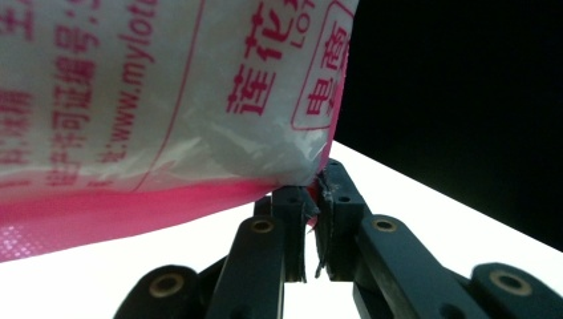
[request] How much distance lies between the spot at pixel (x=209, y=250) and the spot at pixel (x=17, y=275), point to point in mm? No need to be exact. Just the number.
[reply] 109
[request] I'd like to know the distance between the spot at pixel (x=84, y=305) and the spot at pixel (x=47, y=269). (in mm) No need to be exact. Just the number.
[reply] 37
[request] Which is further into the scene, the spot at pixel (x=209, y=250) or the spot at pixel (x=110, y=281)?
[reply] spot at pixel (x=209, y=250)
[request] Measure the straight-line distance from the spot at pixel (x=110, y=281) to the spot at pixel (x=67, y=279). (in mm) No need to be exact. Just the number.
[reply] 23
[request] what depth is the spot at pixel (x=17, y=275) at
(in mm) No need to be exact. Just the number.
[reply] 161
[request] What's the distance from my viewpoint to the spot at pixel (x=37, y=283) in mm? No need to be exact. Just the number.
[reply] 159
